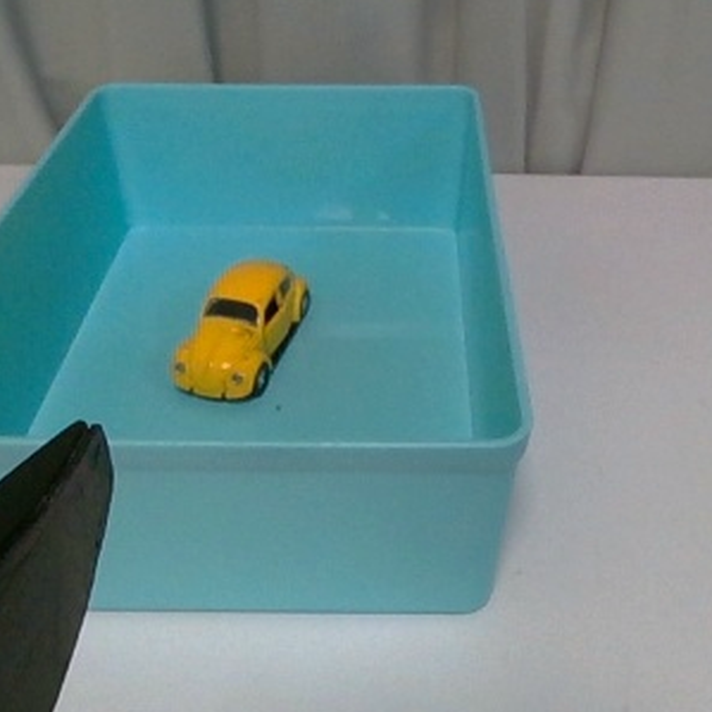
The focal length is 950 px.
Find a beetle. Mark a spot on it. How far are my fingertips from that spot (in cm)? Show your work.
Where the fingertips would meet: pixel (475, 430), depth ≈ 10.2 cm
Beetle: pixel (241, 329), depth ≈ 46.7 cm
Forward = object depth - fingertip depth = 46.7 - 10.2 = 36.5 cm
Right of the fingertips ≈ -8.3 cm
Down from the fingertips ≈ 2.7 cm
Distance = sqrt(forward^2 + right^2 + down^2) = sqrt(36.5^2 + (-8.3)^2 + 2.7^2) = 37.5 cm
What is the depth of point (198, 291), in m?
0.565
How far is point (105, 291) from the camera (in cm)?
56.7
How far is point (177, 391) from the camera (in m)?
0.487
